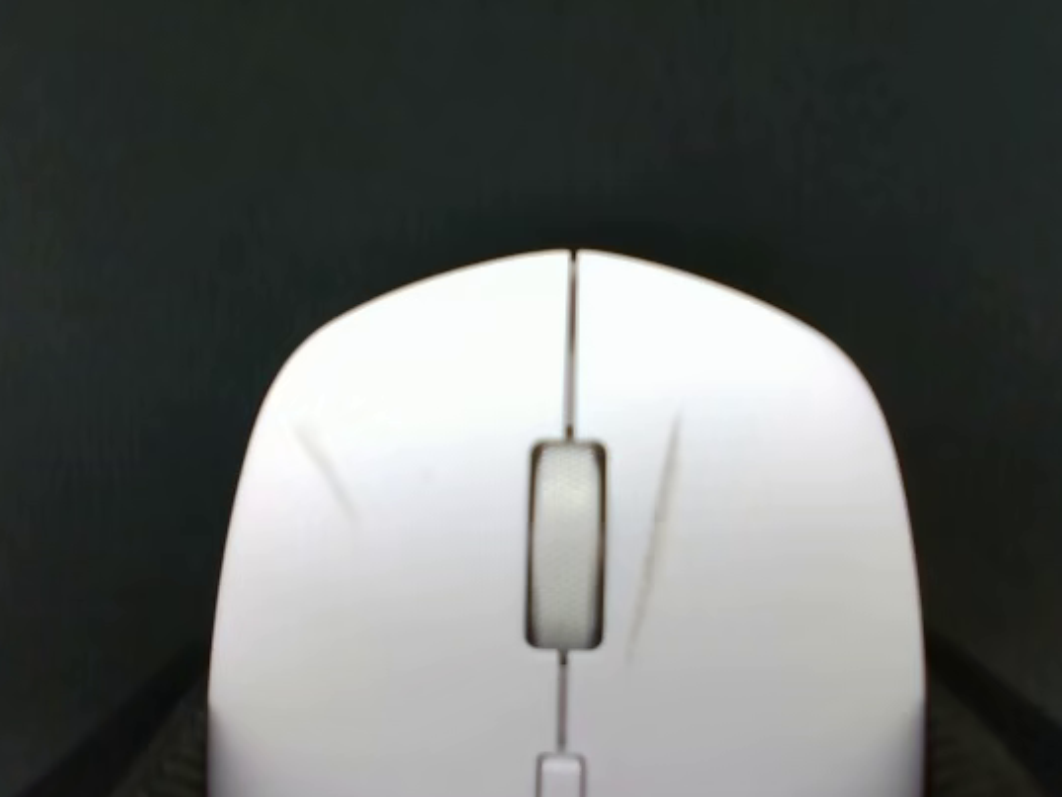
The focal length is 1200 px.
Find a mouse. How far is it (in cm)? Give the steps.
Position in the image: (570, 576)
Edge pixels: (226, 543), (910, 543)
Apparent size = 910 - 226 = 684 px
Physical size ≈ 5.3 cm
Distance from the camera = focal length · physical size / apparent size = 1200 · 5.3 / 684 = 9.3 cm
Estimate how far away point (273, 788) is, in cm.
9.3
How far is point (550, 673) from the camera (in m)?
0.092
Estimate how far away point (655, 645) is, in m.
0.092
